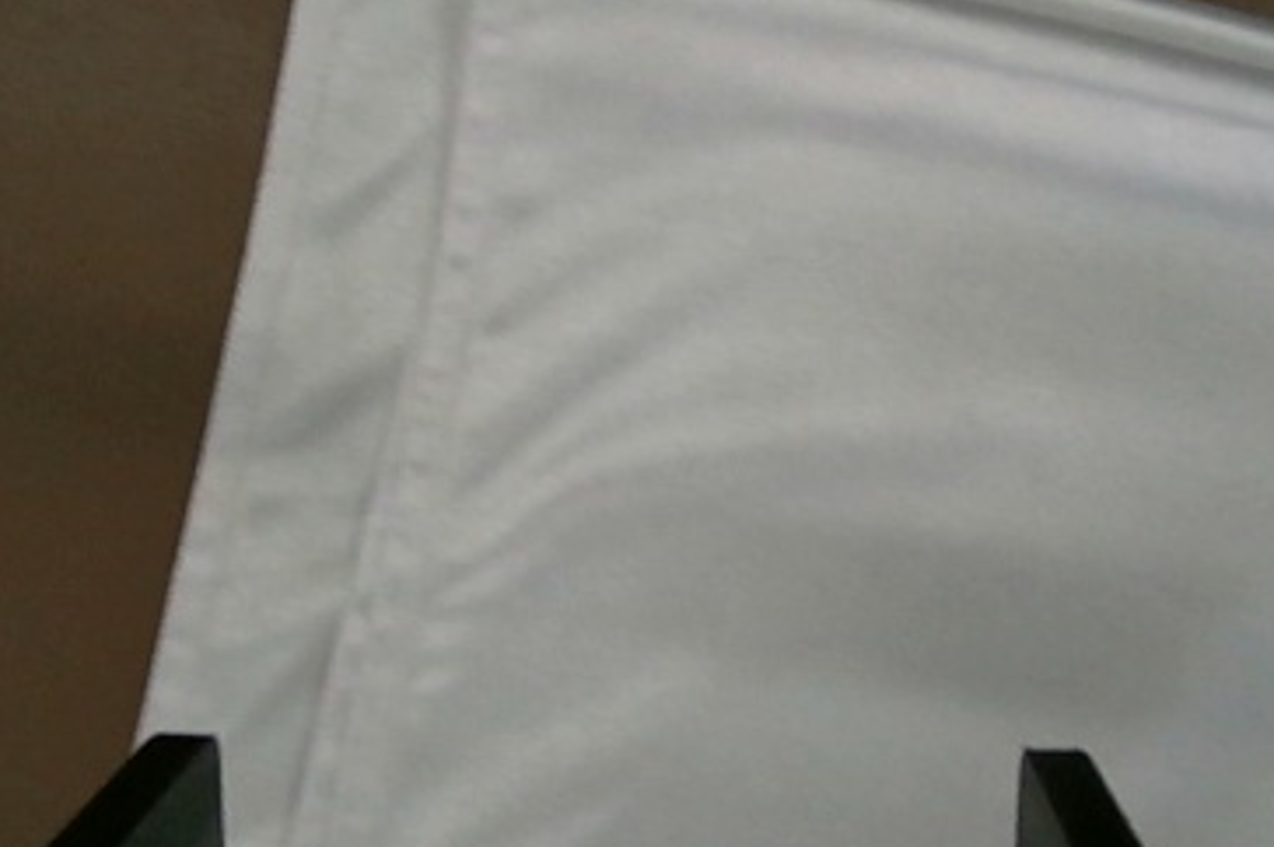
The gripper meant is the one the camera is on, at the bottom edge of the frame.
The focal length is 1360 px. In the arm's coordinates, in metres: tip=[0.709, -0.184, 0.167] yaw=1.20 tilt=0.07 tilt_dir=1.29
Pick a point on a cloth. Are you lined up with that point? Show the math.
Cloth: pixel (824, 362)
Spot straight below the gripper: (617, 497)
Gap right in the image ≈ 0.051 m
Gap up in the image ≈ 0.032 m
Image right, in the arm's axes = (cos(yaw), sin(yaw)) = (cos(1.20), sin(1.20)) = (0.362, 0.932)
Image up, in the arm's axes = (-sin(yaw), cos(yaw)) = (-0.932, 0.362)
Move = gap right * image right + gap up * image up = 0.051 * (0.362, 0.932) + 0.032 * (-0.932, 0.362) = (-0.011, 0.059) m
Target = tip + move = (0.709, -0.184) + (-0.011, 0.059) = (0.698, -0.125) m
Length of the move = sqrt((-0.011)^2 + 0.059^2) = 0.060 m
Lined up (within 0.02 m)? 0.060 >= 0.02, so no
